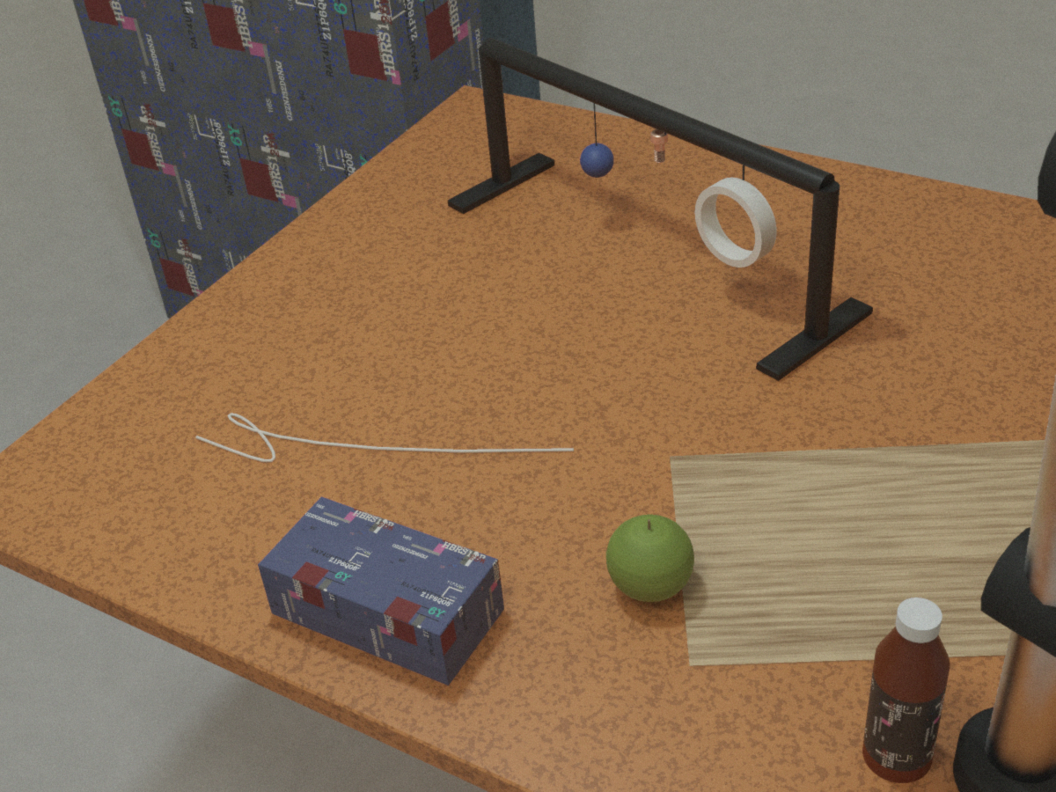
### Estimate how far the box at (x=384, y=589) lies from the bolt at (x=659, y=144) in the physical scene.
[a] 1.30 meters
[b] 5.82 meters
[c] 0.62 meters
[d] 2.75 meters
[c]

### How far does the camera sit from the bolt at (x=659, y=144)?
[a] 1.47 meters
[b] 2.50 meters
[a]

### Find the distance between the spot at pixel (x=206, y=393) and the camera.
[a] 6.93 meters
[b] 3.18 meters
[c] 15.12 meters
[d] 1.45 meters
[d]

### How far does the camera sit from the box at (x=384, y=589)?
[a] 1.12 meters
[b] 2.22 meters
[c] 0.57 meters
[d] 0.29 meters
[a]

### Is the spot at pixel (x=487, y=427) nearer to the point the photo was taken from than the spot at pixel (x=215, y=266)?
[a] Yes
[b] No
[a]

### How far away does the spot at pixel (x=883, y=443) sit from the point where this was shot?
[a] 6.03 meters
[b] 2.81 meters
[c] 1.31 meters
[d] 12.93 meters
[c]

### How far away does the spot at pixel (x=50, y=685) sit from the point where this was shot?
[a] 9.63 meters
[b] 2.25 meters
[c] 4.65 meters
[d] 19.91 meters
[b]

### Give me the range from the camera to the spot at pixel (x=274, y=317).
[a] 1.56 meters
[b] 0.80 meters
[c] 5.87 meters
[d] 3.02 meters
[a]

